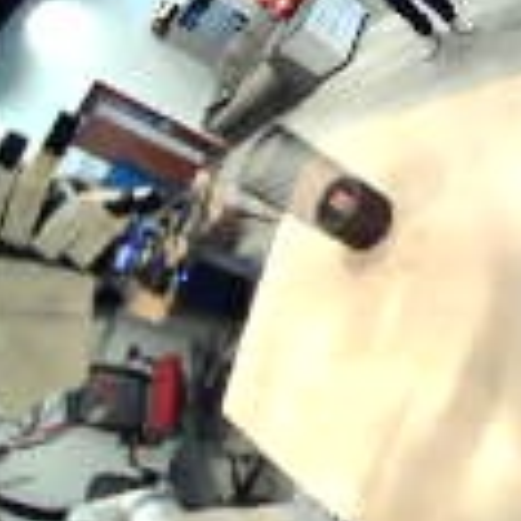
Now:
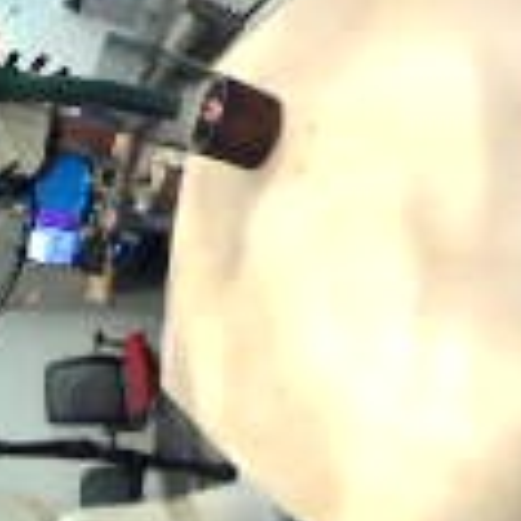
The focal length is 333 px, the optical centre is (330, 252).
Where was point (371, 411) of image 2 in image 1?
[445, 450]
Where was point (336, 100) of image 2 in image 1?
[442, 218]
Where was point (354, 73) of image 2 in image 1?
[459, 201]
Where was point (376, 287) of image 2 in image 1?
[461, 363]
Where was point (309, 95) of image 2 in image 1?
[417, 203]
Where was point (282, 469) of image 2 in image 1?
[354, 493]
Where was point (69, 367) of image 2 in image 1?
[98, 372]
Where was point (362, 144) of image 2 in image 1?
[462, 259]
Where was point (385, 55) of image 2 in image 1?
[485, 194]
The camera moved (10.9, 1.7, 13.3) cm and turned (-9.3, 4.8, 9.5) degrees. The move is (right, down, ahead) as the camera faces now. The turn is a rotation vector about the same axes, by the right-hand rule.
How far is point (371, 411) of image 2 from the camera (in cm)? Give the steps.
In image 1: (445, 450)
Lens distortion: too large to triangulate
Depth ≈ 28.1 cm
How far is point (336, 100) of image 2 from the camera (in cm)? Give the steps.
In image 1: (442, 218)
Lens distortion: too large to triangulate
Depth ≈ 36.8 cm
